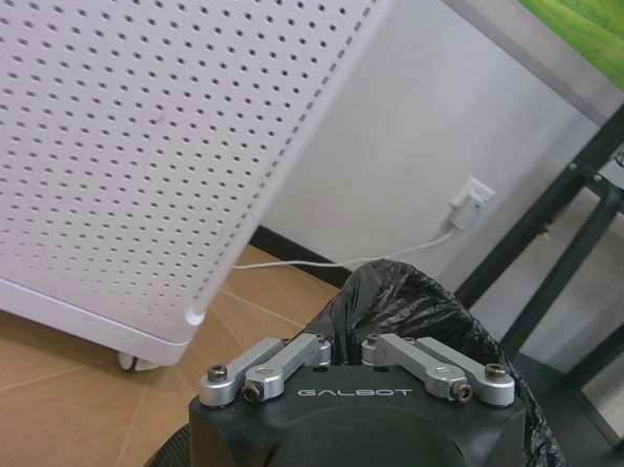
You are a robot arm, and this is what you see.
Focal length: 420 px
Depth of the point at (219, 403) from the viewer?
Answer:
Close to 15 centimetres.
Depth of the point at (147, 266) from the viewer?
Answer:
Close to 48 centimetres.
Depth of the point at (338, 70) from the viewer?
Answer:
Close to 40 centimetres.
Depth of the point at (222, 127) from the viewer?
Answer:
Close to 41 centimetres.
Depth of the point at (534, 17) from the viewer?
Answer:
Close to 87 centimetres.
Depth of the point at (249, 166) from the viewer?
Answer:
Close to 43 centimetres.
